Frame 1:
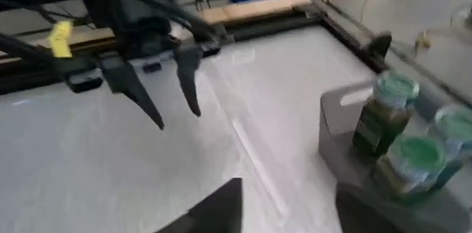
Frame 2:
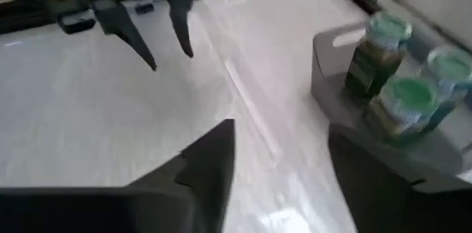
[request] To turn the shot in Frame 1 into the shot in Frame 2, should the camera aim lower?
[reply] yes
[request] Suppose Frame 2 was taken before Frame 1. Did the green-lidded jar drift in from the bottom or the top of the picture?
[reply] the top
